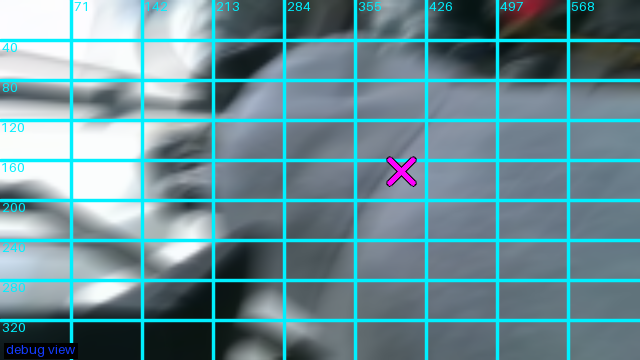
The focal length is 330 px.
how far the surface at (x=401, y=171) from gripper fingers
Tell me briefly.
The distance separating the surface at (x=401, y=171) from the fingertips is 1.0 in.

